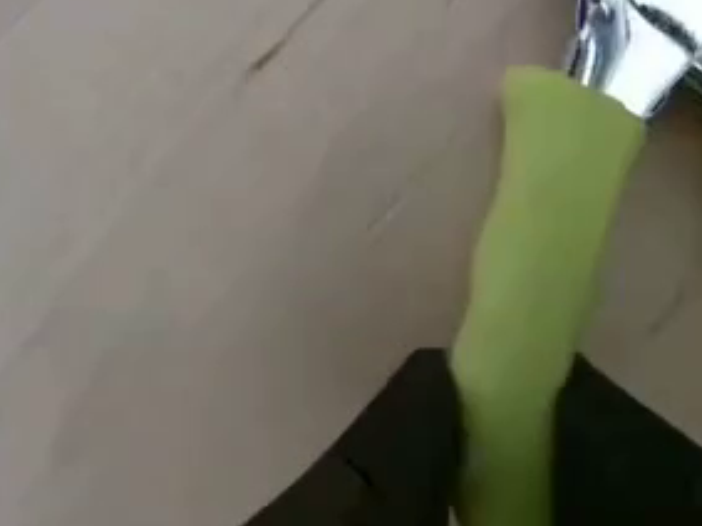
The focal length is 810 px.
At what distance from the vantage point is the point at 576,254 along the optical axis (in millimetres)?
96

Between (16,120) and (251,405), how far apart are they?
0.164 feet

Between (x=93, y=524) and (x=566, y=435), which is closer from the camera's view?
(x=566, y=435)

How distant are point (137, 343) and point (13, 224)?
0.076ft

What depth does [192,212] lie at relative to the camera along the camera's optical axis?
4.35 inches

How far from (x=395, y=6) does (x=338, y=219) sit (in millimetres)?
30

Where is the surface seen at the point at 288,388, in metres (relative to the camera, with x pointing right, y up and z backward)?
(-0.008, -0.017, -0.111)

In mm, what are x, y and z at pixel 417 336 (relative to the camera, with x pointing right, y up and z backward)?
(9, -10, -109)

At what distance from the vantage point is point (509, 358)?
3.76 inches

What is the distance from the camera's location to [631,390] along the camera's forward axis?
108 mm

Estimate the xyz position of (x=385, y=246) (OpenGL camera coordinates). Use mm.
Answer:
(5, 2, -109)

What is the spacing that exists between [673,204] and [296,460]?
0.204 feet

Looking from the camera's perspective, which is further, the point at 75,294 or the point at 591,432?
the point at 75,294

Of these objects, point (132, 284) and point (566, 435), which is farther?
point (132, 284)

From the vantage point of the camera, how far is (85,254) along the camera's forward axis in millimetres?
112

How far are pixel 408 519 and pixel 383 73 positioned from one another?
6.5cm

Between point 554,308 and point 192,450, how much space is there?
5.3 cm

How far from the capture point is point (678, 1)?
0.09m

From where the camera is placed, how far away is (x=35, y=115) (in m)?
0.11

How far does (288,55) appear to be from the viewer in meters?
0.11

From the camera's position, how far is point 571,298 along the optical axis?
9.6 centimetres
